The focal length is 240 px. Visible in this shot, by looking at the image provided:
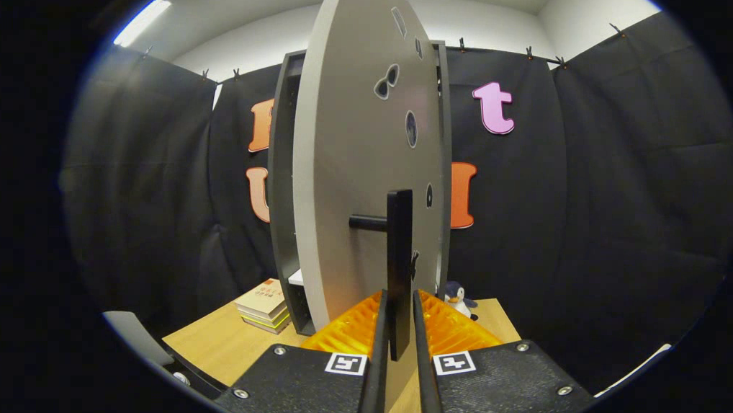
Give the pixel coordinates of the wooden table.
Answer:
[220,344]

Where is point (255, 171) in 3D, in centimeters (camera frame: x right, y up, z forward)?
(-55.6, 18.7, 107.7)

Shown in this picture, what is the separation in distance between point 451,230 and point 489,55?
101.3 centimetres

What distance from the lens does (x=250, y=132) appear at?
1078 millimetres

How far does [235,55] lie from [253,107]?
2.339 feet

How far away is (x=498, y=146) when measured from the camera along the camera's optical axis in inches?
33.88

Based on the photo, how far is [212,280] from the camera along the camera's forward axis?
1.065 meters

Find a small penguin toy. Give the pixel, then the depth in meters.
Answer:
(459, 298), 0.646 meters

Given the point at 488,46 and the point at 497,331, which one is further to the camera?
the point at 488,46

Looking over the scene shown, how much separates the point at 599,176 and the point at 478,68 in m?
0.812

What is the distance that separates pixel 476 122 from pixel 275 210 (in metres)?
0.875

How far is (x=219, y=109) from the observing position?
1.123 metres

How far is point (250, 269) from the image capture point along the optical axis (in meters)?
1.158

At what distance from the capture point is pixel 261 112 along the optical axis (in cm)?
105.8

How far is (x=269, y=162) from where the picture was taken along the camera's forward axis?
49.6 cm

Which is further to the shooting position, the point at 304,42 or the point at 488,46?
the point at 304,42

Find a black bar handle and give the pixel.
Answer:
(399, 250)

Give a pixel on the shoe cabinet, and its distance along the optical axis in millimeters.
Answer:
(282, 192), 535 millimeters

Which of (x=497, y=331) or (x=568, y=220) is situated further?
(x=568, y=220)

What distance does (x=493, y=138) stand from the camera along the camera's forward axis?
862mm

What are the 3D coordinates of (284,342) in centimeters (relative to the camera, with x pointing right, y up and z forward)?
(-28.4, -49.8, 60.8)
